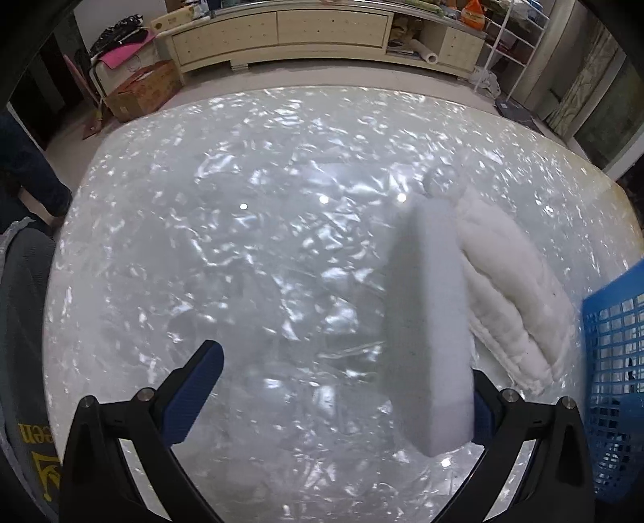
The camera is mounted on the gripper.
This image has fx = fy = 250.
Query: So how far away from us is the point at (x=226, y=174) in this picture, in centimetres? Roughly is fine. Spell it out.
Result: Sixteen centimetres.
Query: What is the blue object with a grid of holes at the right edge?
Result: A plastic basket
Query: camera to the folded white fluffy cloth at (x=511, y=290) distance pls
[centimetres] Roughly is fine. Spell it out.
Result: Twelve centimetres.
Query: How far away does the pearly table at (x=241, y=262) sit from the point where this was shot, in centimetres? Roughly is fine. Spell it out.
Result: Fourteen centimetres.
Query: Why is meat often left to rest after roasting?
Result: Resting helps the meat keep its juices when it is cut.
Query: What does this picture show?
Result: A robot gripper's two black jaws reach over a shiny, pearly white table holding a white block and a folded fluffy white cloth, with a blue basket to the right and a low cabinet behind.
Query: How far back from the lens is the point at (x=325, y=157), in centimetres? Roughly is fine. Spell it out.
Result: Seventeen centimetres.
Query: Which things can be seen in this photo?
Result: Gripper jaws, shiny table, white block, fluffy white cloth, blue basket, low cabinet, cardboard box, white rack
